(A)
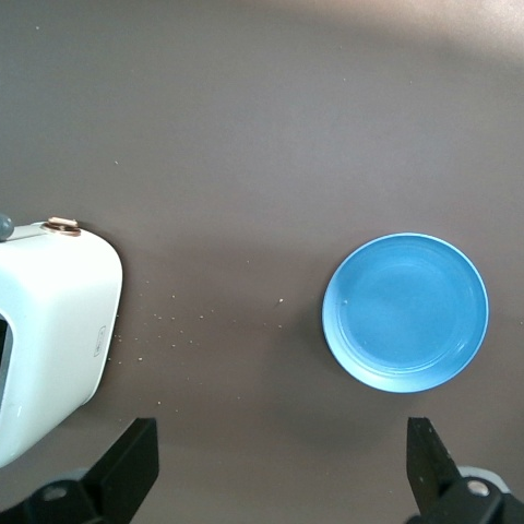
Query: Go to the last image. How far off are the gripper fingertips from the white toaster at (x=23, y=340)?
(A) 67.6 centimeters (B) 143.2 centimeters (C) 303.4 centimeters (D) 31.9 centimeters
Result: (D) 31.9 centimeters
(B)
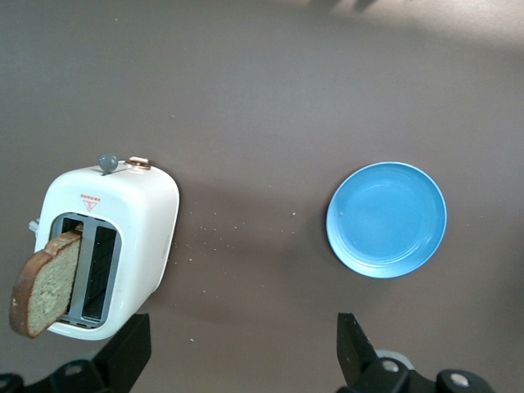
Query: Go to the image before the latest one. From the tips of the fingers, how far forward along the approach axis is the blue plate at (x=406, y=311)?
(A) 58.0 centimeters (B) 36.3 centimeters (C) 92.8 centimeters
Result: (B) 36.3 centimeters
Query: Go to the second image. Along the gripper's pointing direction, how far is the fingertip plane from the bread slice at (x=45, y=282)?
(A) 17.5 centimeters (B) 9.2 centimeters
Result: (A) 17.5 centimeters
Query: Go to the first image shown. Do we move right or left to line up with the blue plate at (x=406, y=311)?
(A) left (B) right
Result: (B) right
